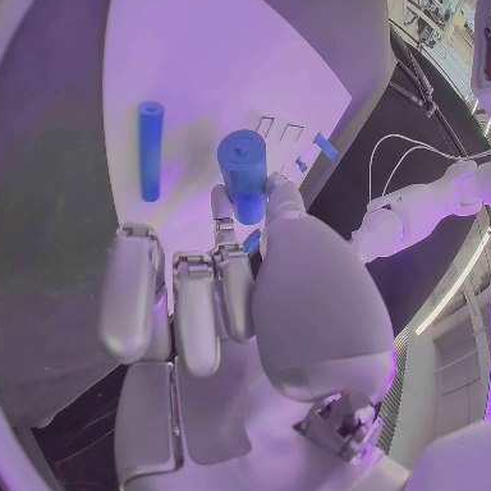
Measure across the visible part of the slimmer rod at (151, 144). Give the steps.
Actual span ≈ 4.9 cm
Opposite edges: (151, 101), (151, 201)
Span in pixels = 201 − 101 = 100 px
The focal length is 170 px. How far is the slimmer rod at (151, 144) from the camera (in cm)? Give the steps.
Distance = focal length × actual span / span in pixels = 170 × 4.9 / 100 = 8.3 cm
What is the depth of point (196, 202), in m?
0.16
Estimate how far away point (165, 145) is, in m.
0.10
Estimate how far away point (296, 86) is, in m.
0.15
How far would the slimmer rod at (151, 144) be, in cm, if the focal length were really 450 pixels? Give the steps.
Distance = focal length × actual span / span in pixels = 450 × 4.9 / 100 = 22.1 cm
